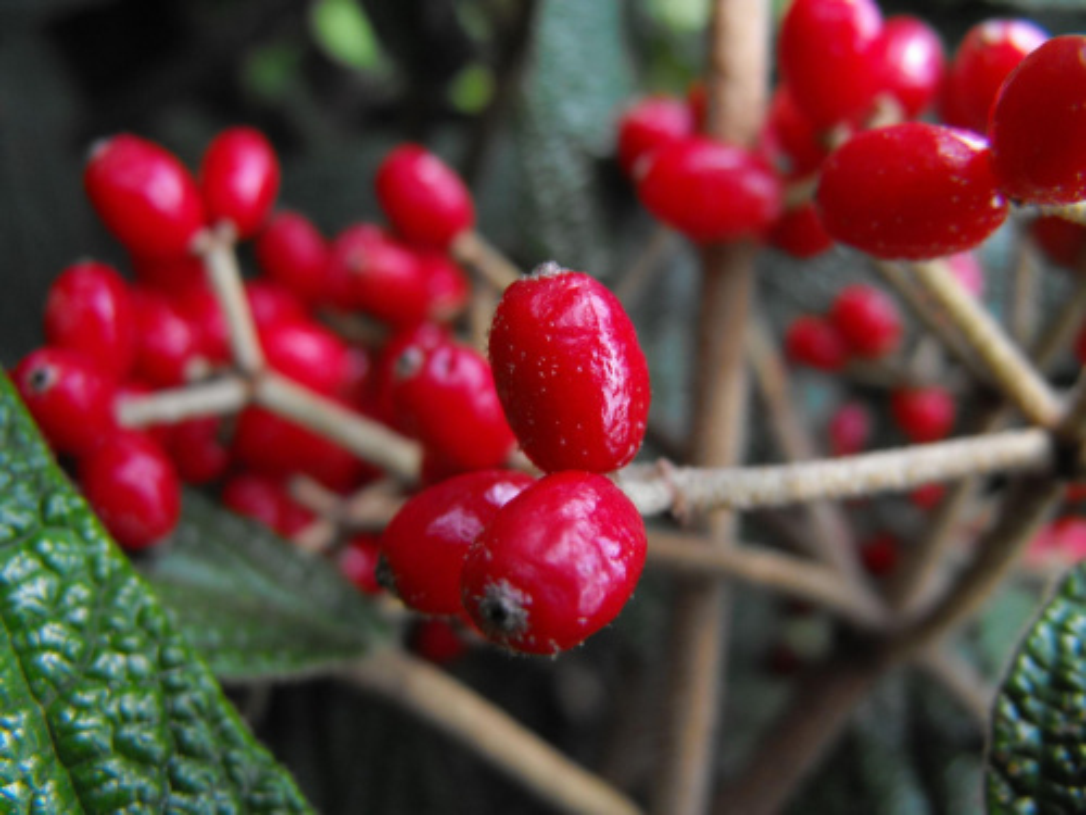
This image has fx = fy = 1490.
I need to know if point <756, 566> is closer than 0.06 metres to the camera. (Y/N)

N

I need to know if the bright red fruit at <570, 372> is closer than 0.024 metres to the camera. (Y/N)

N

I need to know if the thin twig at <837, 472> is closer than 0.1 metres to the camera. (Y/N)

Y

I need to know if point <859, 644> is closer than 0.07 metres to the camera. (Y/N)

N

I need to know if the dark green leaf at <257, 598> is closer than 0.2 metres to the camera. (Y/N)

Y

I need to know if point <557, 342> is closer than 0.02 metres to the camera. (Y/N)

N

